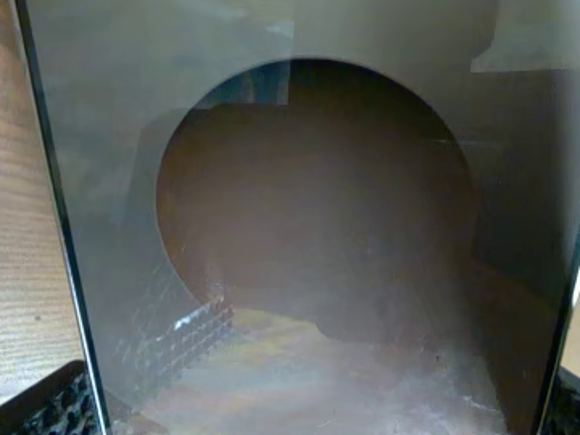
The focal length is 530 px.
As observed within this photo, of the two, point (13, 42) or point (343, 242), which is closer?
point (343, 242)

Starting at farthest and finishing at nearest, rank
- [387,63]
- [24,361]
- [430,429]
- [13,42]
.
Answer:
[24,361] > [13,42] > [430,429] > [387,63]

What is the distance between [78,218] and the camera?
0.080 m

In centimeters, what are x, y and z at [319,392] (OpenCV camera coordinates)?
(0.5, 2.9, 8.8)

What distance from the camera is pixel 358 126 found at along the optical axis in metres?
0.071

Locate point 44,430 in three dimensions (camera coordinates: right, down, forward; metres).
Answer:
(-0.037, 0.032, 0.081)

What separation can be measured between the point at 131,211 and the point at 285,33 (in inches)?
1.36

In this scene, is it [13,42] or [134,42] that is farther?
[13,42]

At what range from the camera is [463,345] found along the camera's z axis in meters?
0.082

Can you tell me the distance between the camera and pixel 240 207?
0.253 feet

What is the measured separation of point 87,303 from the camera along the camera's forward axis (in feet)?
0.281

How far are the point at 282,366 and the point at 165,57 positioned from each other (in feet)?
0.168

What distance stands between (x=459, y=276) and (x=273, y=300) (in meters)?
0.029

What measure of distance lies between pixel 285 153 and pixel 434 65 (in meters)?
0.023

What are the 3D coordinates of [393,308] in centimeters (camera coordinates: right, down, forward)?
(1.6, 1.4, 8.1)

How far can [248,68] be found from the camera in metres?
0.070

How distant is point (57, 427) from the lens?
0.278ft

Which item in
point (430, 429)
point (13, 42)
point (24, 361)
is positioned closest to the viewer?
point (430, 429)

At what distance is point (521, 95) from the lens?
0.067 m

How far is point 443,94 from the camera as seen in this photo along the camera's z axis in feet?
0.223

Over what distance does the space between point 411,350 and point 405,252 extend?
0.018 m

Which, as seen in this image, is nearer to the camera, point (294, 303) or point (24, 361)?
point (294, 303)
